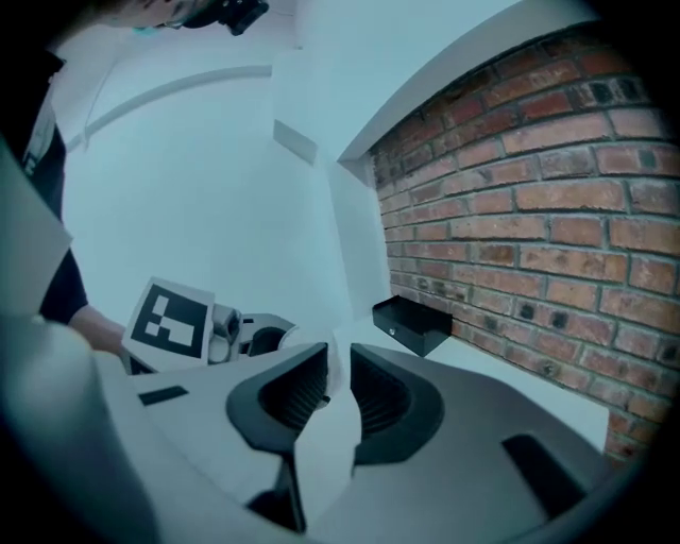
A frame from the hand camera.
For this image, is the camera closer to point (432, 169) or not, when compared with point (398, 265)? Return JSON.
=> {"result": true}
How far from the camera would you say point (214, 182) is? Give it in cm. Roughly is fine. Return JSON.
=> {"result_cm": 52}
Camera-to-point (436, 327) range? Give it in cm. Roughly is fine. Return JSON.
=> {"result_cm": 39}
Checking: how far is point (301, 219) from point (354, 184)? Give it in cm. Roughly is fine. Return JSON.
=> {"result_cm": 27}
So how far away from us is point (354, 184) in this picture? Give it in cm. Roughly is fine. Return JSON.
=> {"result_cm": 59}
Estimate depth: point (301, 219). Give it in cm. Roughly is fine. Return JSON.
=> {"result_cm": 67}
